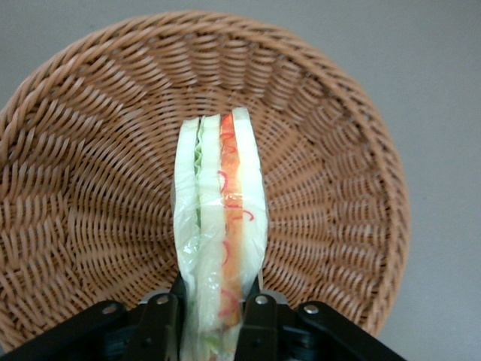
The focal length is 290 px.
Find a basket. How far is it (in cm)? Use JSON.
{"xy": [89, 195], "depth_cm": 22.5}
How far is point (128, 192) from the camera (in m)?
0.228
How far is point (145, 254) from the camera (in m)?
0.232
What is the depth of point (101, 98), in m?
0.206
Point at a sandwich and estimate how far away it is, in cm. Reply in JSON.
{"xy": [221, 219], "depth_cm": 13.8}
